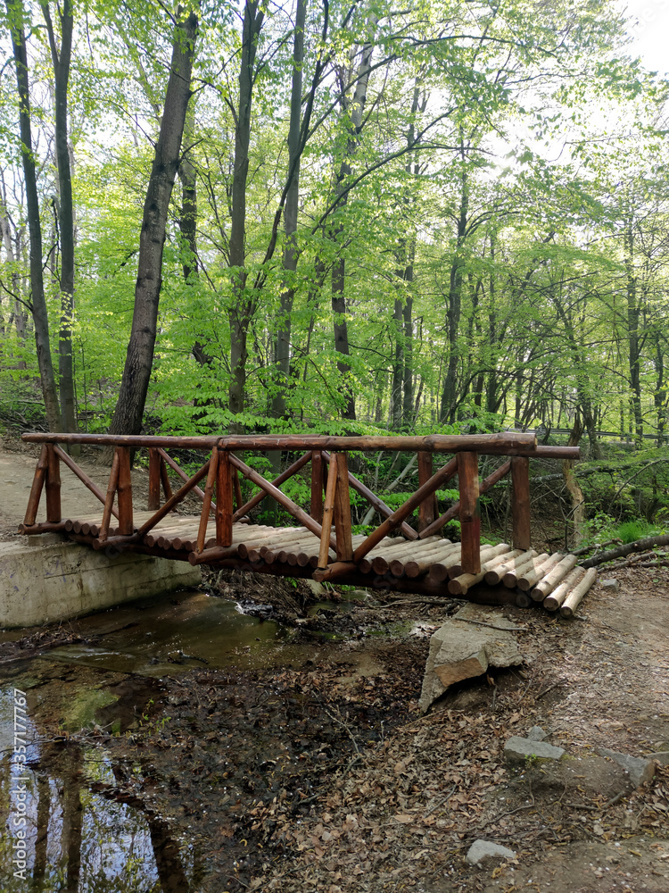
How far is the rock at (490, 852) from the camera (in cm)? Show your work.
Endpoints: (464, 860), (514, 851)
Real span ≈ 22.1 cm
Span in the image = √((514 − 464)² + (860 − 851)²) = 51 px
Focal length ≈ 510 px
Depth = focal length × real span / span in the image = 510 × 22.1 / 51 = 221.0 cm
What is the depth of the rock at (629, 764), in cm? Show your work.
Endpoints: (598, 747), (640, 785)
Real span ≈ 27.3 cm
Span in the image = √((640 − 598)² + (785 − 747)²) = 57 px
Depth = focal length × real span / span in the image = 510 × 27.3 / 57 = 244.3 cm
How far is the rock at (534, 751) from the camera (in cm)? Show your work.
Endpoints: (504, 755), (564, 750)
Real span ≈ 32.7 cm
Span in the image = √((564 − 504)² + (755 − 750)²) = 60 px
Depth = focal length × real span / span in the image = 510 × 32.7 / 60 = 277.9 cm
